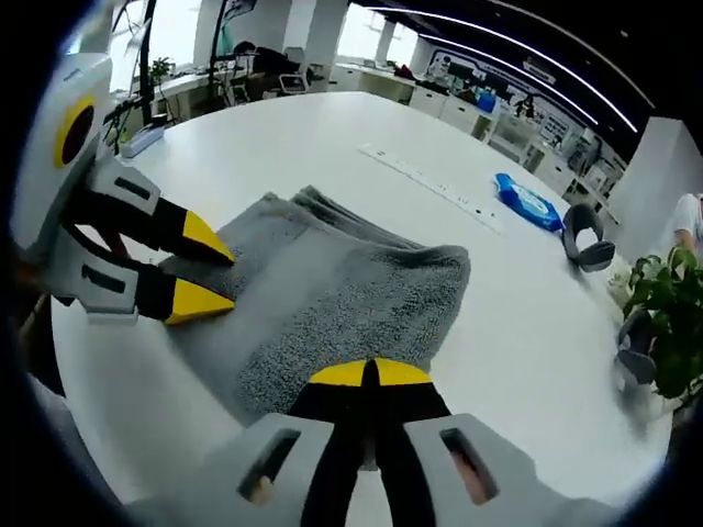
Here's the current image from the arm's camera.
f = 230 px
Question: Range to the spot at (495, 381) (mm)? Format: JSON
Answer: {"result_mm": 160}

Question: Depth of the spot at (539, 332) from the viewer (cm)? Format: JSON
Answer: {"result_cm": 20.5}

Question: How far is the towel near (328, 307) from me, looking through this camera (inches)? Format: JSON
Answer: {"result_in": 5.9}

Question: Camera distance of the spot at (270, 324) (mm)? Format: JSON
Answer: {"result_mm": 135}

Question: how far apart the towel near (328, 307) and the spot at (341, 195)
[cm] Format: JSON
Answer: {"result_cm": 17.1}

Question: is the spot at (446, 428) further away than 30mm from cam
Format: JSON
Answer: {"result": true}

